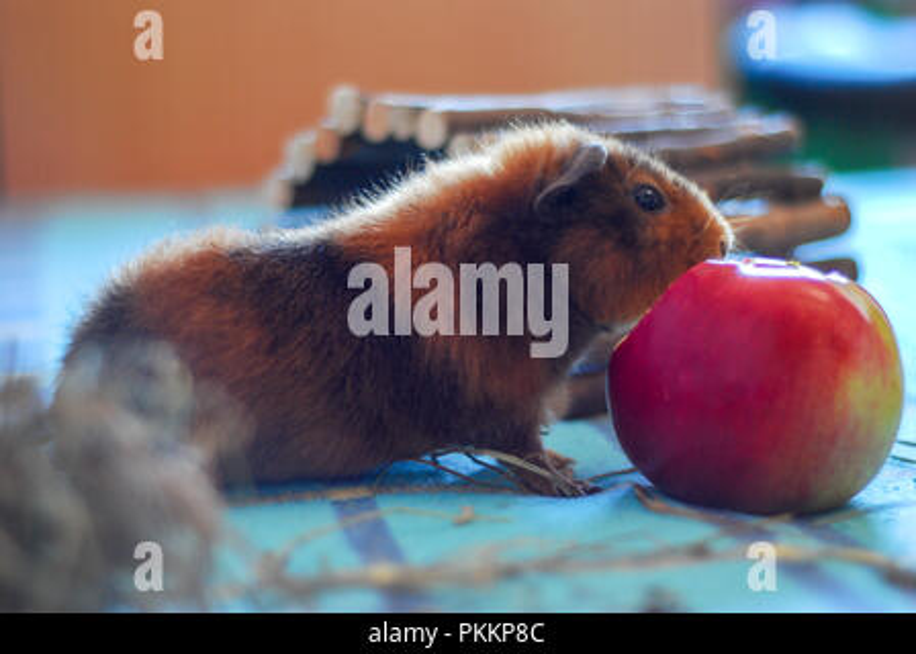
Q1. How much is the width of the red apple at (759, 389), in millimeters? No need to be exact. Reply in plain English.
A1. The span of the red apple at (759, 389) from edge to edge is 71 millimetres.

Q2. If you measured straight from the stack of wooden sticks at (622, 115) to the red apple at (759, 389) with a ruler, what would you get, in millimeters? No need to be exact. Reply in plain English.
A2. The direct distance between the stack of wooden sticks at (622, 115) and the red apple at (759, 389) works out to 286 millimetres.

